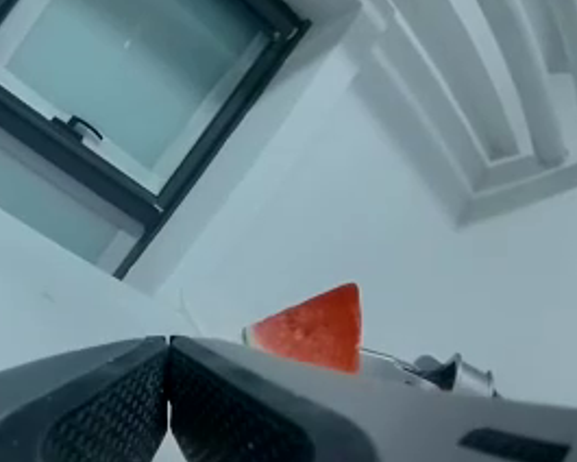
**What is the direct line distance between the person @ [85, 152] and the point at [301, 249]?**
No person in this image

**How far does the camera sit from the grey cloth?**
Not in frame

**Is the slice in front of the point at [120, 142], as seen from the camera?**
Yes

